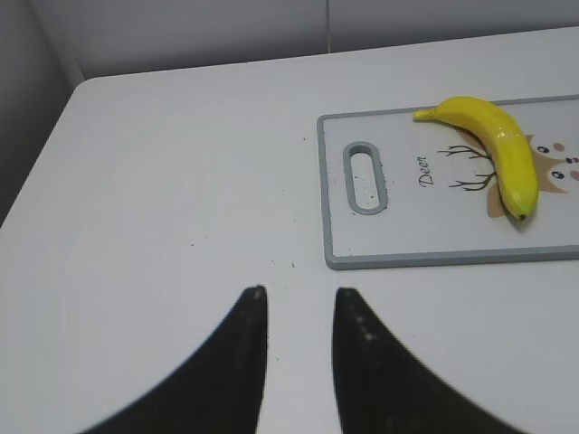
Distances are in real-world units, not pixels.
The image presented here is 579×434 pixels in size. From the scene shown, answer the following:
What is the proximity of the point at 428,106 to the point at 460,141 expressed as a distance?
0.08 m

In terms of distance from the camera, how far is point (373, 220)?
1.410 feet

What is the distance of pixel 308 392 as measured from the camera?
33.5 cm

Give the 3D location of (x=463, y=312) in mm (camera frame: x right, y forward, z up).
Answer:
(141, 365, -91)

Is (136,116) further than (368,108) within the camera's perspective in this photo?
Yes

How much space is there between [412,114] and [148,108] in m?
0.35

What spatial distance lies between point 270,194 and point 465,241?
0.648 feet

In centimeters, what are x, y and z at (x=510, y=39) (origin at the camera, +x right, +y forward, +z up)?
(30.9, 62.9, 22.6)

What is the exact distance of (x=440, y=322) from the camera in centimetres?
36.1

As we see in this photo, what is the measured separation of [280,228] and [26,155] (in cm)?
43.2

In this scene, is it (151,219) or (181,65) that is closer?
(151,219)

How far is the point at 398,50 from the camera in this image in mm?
640

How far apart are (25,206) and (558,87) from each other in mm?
638

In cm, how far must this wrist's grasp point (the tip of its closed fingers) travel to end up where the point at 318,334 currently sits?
25.6

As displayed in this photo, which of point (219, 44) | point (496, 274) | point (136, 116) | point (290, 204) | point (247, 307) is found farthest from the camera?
point (219, 44)

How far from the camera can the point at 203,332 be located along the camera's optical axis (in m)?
0.38

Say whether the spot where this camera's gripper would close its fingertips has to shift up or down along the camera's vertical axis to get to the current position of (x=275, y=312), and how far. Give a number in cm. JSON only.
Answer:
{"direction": "down", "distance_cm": 6.0}

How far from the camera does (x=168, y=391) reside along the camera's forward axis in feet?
0.23

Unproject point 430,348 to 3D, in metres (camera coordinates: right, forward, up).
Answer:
(0.109, 0.348, -0.115)

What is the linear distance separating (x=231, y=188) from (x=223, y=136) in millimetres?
92

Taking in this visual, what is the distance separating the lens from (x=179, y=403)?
0.07 metres

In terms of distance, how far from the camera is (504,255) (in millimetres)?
390

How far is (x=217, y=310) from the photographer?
0.39 m

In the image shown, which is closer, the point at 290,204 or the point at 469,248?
the point at 469,248

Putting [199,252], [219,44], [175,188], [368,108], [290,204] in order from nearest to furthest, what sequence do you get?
1. [199,252]
2. [290,204]
3. [175,188]
4. [368,108]
5. [219,44]

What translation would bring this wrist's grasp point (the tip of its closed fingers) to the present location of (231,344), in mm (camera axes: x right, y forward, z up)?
(-14, -32, 7)

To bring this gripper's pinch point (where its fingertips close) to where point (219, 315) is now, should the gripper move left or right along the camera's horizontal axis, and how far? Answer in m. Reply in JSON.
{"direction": "left", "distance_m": 0.063}
